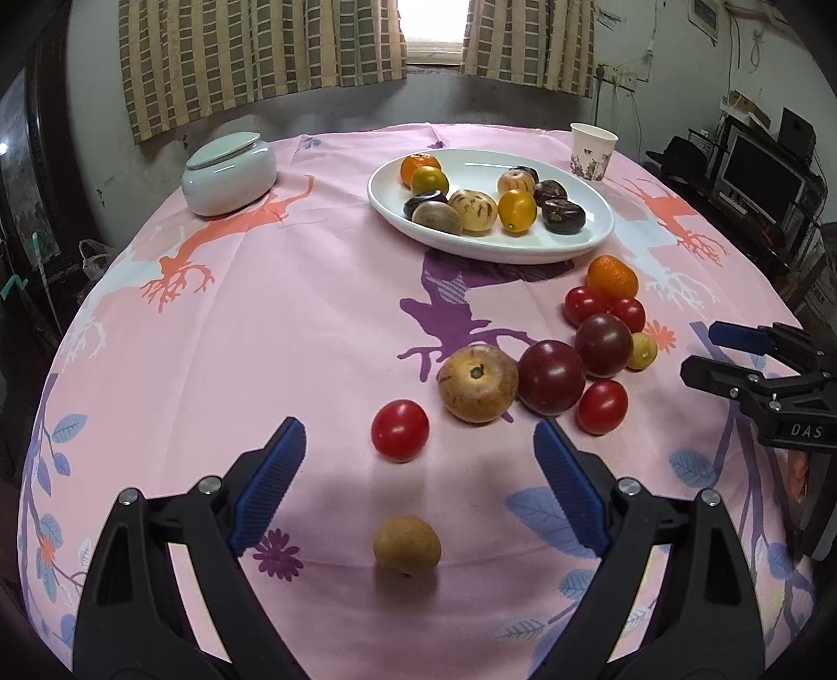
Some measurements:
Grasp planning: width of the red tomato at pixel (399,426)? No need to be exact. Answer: 27 mm.
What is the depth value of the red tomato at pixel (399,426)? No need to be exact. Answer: 141 mm.
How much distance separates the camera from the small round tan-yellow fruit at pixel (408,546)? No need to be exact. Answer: 106 mm.
